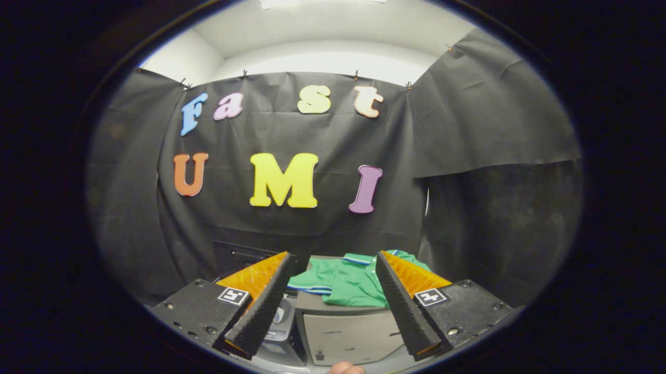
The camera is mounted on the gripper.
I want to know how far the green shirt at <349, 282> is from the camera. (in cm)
Roughly 32.0 centimetres.
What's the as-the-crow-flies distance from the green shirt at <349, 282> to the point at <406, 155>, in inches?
Roughly 33.3 inches.
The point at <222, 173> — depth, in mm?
Roughly 786 millimetres.
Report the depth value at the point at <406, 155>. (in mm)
Roughly 911 millimetres.
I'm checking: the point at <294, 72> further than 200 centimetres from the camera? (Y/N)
N.
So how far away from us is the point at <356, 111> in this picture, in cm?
Roughly 89.1 centimetres.
